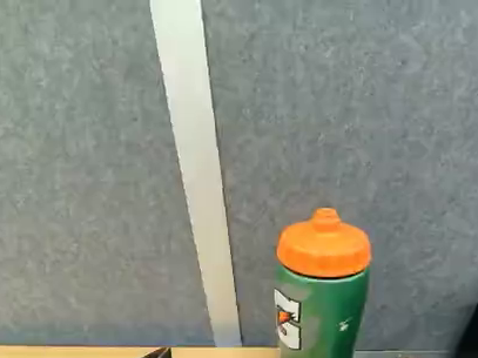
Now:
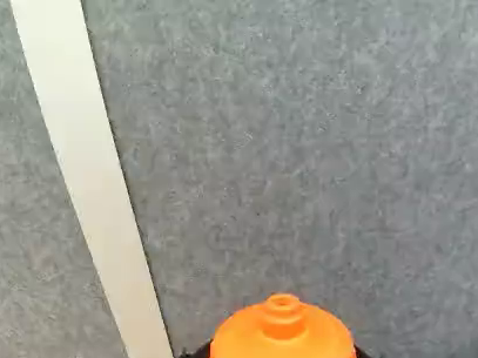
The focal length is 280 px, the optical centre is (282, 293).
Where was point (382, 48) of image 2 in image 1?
[421, 30]
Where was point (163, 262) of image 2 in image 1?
[235, 196]
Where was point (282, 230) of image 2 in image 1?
[327, 176]
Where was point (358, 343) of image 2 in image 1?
[377, 275]
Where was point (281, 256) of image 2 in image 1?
[324, 197]
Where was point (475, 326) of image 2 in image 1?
[476, 269]
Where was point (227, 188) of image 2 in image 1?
[289, 139]
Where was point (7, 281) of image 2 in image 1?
[119, 203]
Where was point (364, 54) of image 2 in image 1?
[407, 35]
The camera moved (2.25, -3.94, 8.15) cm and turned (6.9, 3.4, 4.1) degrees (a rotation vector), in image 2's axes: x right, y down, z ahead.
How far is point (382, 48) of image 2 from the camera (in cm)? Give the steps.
Same point in image 1: (421, 30)
Lens distortion: too large to triangulate
Depth by eye ≈ 18.2 cm
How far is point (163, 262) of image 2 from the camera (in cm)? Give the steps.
Same point in image 1: (235, 196)
Lens distortion: small
Without the rotation = (235, 196) rotated by (-6.9, -3.4, -4.1) degrees = (214, 236)
Parallax in x = 214 - 163 = 51 px
Pixels from centre = 214 - 282 = -68 px
Depth = (focal length × move right - pixels from centre × move ahead) / parallax = (280 × 2.25 - (-68) × 8.15) / 51 = (630 - (-554.2)) / 51 = 1184.2 / 51 = 23.2 cm
